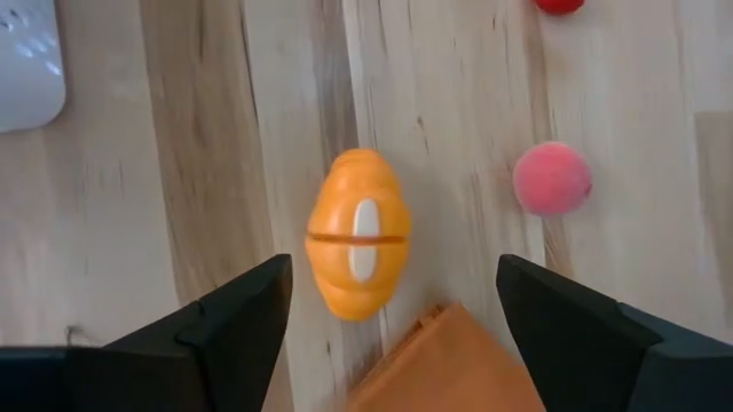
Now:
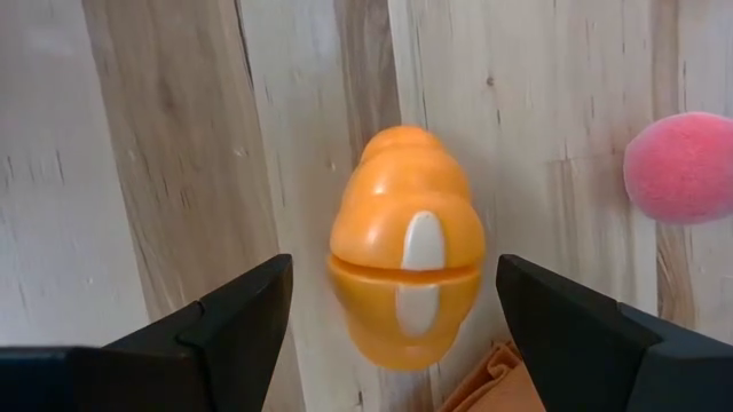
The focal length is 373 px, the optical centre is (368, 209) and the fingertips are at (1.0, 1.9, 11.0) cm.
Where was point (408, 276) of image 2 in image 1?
[356, 241]
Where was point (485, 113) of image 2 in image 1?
[417, 142]
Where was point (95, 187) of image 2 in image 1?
[144, 190]
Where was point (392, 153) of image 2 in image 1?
[349, 165]
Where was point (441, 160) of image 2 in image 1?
[381, 168]
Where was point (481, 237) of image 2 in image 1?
[408, 218]
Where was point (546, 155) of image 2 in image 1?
[461, 170]
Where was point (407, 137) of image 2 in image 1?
[360, 155]
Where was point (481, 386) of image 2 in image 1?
[414, 332]
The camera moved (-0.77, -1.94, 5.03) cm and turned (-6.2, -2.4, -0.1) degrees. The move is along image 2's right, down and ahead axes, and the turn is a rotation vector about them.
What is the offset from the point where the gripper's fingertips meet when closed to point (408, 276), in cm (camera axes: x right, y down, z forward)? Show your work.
Same point in image 1: (356, 241)
Lens distortion: small
With the camera's turn undone = (356, 241) rotated by (6.2, 2.4, 0.1) degrees = (372, 201)
Parallax in y = 201 - 276 = -75 px
Pixels from centre = 201 - 209 = -8 px
Depth = (focal length * move down - pixels from centre * move ahead) / parallax = (373 * (-1.94) - (-8) * 5.03) / (-75) = (-723.62 - (-40.24)) / (-75) = -683.38 / (-75) = 9.1 cm
Right of the camera = (x - centre x) * depth / focal length = (408 - 368) * 9.1 / 373 = 1.0 cm
Down from the camera = (y - centre y) * depth / focal length = (276 - 209) * 9.1 / 373 = 1.6 cm
From the fingertips = (right, down, depth) - fingertips = (1.0, 1.6, 9.1) - (1.0, 1.9, 11.0) = (0.0, -0.3, -1.9) cm
Between the fingers? yes
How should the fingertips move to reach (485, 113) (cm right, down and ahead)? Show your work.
Same point in image 1: (417, 142)
Lens distortion: small
With the camera's turn undone = (417, 142) rotated by (6.2, 2.4, 0.1) degrees = (435, 99)
Parallax in x = 435 - 485 = -50 px
Pixels from centre = 435 - 368 = 67 px
Depth = (focal length * move right - pixels from centre * move ahead) / parallax = (373 * (-0.77) - 67 * 5.03) / (-50) = (-287.21 - 337.01) / (-50) = -624.22 / (-50) = 12.5 cm
Right of the camera = (x - centre x) * depth / focal length = (485 - 368) * 12.5 / 373 = 3.9 cm
Down from the camera = (y - centre y) * depth / focal length = (113 - 209) * 12.5 / 373 = -3.2 cm
From the fingertips = (right, down, depth) - fingertips = (3.9, -3.2, 12.5) - (1.0, 1.9, 11.0) = (2.9, -5.1, 1.5) cm
Between the fingers? no
